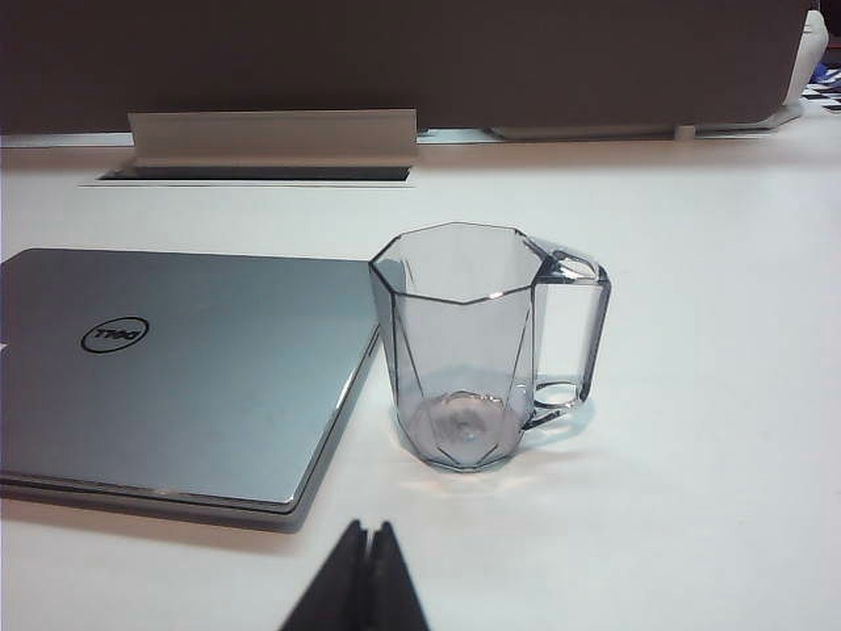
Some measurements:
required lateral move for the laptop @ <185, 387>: Left.
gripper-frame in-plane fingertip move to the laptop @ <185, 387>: Left by 13 centimeters and down by 13 centimeters.
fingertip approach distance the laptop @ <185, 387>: 20 centimeters.
